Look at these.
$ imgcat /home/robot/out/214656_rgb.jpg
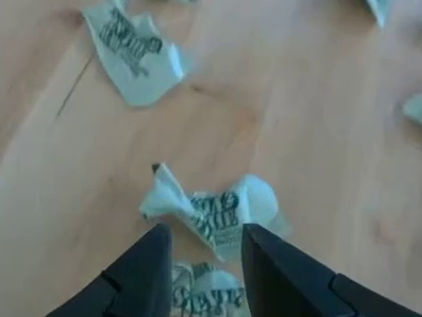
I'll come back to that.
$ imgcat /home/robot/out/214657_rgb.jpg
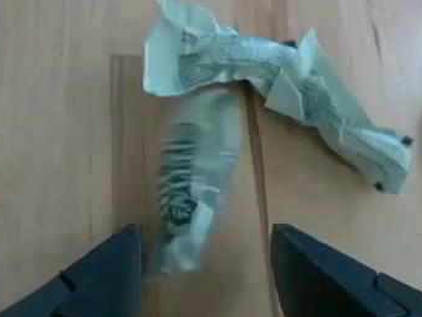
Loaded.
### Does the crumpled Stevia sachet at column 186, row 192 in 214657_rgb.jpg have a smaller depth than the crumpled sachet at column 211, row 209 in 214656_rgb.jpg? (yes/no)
yes

